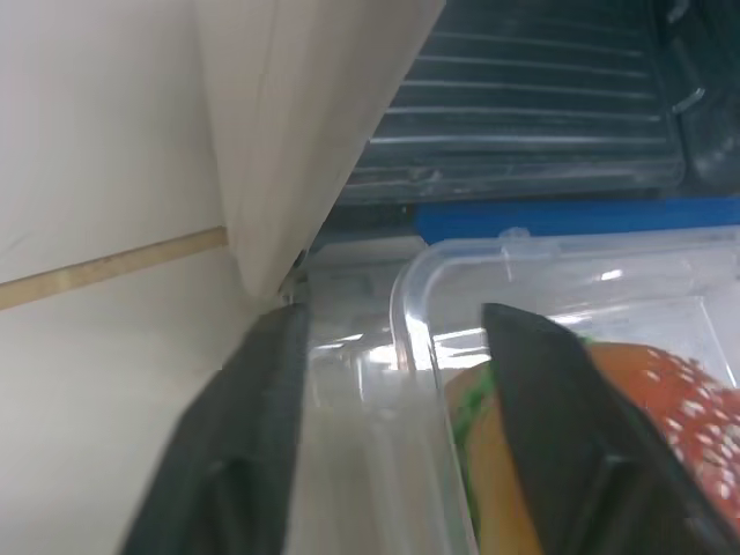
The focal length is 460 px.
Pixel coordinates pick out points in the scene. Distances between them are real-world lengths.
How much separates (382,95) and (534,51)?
0.181 metres

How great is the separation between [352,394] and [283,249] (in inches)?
2.89

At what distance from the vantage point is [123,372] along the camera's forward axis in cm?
16.1

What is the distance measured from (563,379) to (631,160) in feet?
0.591

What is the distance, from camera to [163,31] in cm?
19.8

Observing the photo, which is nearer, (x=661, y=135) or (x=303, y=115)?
(x=303, y=115)

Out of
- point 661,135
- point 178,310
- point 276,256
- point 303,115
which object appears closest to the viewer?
point 303,115

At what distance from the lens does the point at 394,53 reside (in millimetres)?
62

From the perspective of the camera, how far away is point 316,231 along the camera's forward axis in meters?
0.118

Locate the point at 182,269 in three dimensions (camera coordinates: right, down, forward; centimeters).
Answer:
(-7.2, -0.4, 17.5)

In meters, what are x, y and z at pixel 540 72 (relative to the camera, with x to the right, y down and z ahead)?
(0.079, -0.096, 0.210)

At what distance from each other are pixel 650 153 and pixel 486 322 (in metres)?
0.171

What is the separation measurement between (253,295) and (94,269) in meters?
0.059

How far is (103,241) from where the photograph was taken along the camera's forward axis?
0.172m

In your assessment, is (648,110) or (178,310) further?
(648,110)

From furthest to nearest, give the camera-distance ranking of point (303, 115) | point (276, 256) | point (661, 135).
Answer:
point (661, 135), point (276, 256), point (303, 115)

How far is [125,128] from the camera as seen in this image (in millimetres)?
184

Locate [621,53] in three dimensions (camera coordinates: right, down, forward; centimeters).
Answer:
(12.8, -11.5, 23.0)

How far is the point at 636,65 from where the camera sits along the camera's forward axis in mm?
231

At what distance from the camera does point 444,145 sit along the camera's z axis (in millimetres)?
180

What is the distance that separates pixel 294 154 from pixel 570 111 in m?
0.172

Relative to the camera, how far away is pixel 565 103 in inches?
8.22
